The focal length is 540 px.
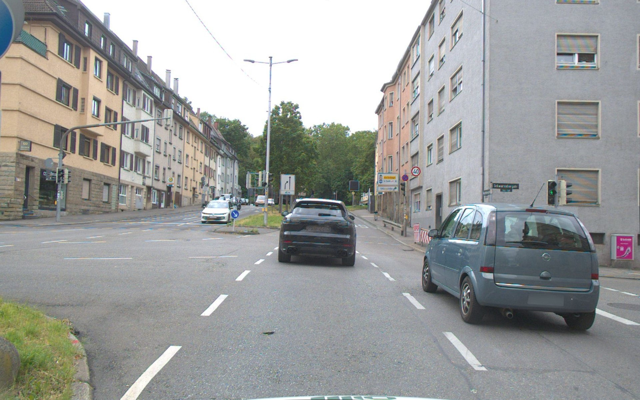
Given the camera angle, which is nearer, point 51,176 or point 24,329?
point 24,329

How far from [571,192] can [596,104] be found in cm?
364

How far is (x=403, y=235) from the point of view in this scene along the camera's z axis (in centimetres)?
3272

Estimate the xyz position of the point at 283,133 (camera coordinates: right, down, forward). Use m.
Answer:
(-3.66, -5.25, 46.99)

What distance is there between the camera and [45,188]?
3970 cm

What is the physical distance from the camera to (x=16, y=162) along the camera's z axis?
1254 inches

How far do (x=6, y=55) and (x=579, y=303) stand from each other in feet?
20.8

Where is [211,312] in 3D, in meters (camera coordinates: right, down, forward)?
(-1.51, 1.45, 7.11)

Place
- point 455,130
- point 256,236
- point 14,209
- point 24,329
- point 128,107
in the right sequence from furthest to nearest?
point 128,107
point 14,209
point 455,130
point 256,236
point 24,329

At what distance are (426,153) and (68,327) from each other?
31.5 meters

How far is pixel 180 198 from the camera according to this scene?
6993 centimetres

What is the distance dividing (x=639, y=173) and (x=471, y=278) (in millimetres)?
18522

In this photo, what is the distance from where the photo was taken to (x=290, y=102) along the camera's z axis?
162ft

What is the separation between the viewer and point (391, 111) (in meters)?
50.9

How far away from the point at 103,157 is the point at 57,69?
9.57 m

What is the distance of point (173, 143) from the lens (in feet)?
216

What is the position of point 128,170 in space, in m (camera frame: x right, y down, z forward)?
(-18.42, -2.34, 50.37)

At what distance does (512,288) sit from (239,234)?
2135 centimetres

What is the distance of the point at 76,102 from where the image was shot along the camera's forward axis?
39.4 m

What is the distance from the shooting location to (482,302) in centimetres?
673

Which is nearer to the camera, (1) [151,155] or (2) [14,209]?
(2) [14,209]

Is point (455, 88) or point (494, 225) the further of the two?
point (455, 88)

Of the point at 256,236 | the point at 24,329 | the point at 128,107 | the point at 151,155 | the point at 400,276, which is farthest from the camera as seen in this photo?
the point at 151,155
